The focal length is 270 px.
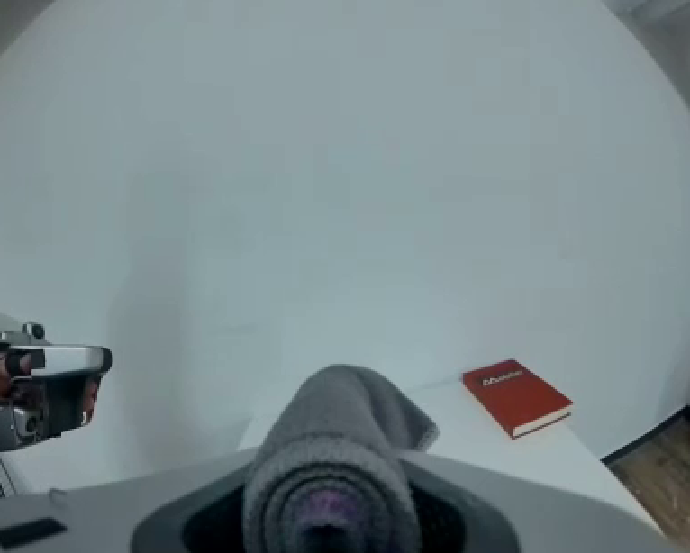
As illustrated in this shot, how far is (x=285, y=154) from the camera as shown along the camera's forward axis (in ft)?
2.151

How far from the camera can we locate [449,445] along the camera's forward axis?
503mm

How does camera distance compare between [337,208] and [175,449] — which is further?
[175,449]

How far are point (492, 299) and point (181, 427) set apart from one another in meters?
1.066

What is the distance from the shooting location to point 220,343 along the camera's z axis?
2.335 feet

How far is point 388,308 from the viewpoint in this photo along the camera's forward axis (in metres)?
0.707

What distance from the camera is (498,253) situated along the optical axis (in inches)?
27.18

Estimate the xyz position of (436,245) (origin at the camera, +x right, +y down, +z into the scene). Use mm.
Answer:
(235, -81, 689)

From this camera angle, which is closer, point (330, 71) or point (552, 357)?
point (330, 71)

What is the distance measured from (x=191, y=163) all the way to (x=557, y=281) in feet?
3.532

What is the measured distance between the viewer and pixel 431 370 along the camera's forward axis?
730mm

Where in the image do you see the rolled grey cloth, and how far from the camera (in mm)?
(332,492), 51 mm

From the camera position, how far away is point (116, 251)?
673mm

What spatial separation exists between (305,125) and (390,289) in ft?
1.534

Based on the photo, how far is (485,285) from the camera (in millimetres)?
701

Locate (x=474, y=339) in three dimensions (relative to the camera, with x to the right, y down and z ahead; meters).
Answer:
(0.369, 0.171, 0.719)

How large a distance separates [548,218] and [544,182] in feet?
0.331

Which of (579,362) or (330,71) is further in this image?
(579,362)
